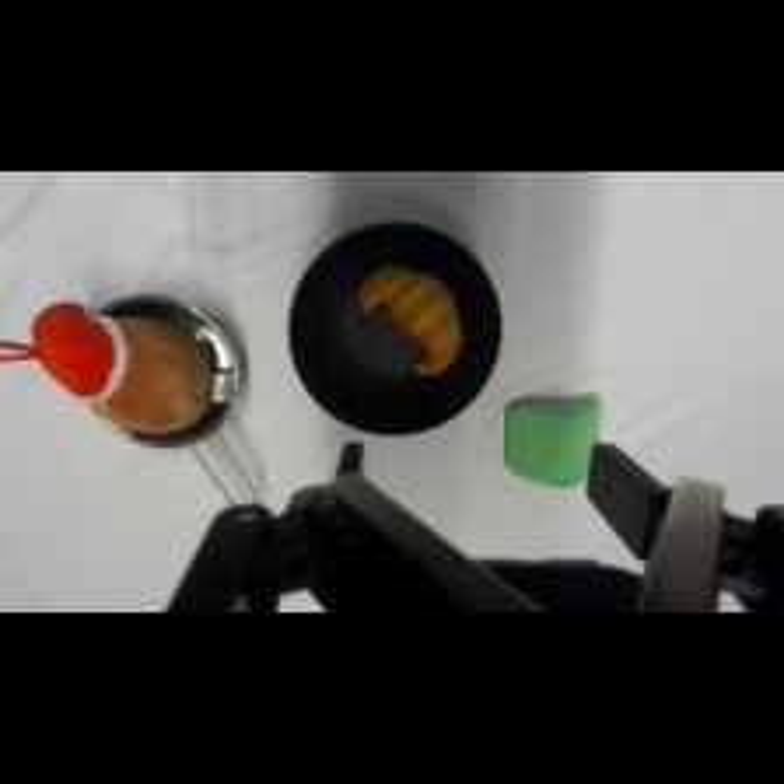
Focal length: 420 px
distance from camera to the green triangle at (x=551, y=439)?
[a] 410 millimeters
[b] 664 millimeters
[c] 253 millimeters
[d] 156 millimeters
a
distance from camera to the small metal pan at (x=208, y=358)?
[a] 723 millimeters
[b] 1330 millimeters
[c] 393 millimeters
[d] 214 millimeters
c
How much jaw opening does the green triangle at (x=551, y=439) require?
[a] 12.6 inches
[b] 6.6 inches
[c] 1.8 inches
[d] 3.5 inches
d
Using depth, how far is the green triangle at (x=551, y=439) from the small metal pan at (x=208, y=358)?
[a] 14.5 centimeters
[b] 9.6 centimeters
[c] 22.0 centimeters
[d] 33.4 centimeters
d
